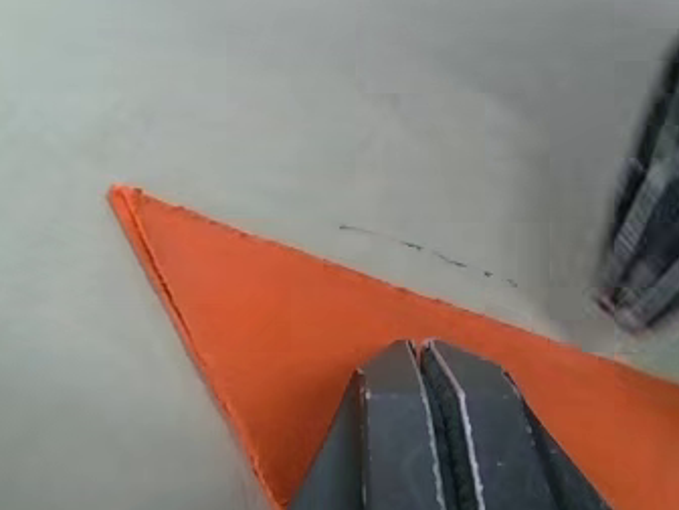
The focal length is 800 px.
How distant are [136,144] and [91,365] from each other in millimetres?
39

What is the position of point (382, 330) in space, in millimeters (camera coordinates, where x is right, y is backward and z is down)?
(6, -104, 10)

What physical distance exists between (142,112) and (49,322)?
0.135 feet

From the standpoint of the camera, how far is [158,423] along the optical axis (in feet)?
0.32

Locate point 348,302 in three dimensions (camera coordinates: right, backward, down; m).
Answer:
(0.001, -0.107, 0.006)

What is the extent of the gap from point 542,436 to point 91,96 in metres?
0.10

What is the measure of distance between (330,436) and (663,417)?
0.188 ft

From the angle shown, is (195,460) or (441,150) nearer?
(195,460)

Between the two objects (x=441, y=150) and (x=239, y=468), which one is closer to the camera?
(x=239, y=468)

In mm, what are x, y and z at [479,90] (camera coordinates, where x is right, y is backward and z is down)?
(25, -146, -30)

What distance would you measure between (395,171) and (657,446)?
58 millimetres

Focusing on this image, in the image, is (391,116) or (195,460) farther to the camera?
(391,116)

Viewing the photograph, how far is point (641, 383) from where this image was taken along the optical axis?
0.11 metres

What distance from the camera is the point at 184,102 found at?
134mm

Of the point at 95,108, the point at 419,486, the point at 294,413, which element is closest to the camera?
the point at 419,486

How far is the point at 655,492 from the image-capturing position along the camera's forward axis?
0.10 meters

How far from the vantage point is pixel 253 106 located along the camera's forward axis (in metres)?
0.14

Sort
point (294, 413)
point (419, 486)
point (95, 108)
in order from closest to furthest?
point (419, 486) → point (294, 413) → point (95, 108)

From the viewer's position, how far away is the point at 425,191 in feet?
0.42

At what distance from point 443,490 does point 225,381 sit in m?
0.04

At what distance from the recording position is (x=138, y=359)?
10.4 cm

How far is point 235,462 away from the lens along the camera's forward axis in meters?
0.10

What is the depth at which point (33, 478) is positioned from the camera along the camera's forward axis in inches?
3.64
